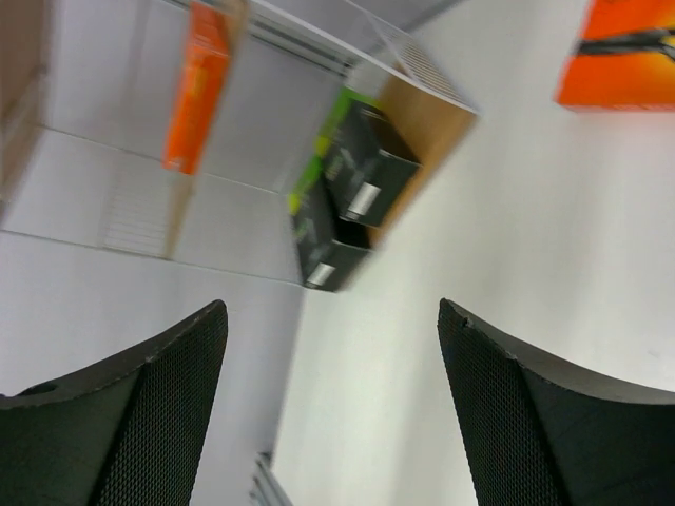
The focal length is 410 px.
Of pixel (553, 453) and pixel (26, 331), the one sitting further away is pixel (26, 331).
Of pixel (422, 313) and pixel (330, 150), the one sitting further away is pixel (330, 150).
Of pixel (167, 271) and pixel (457, 439), the one sitting further away is pixel (167, 271).
The distance from the camera to pixel (624, 263) comes out to 28.0 cm.
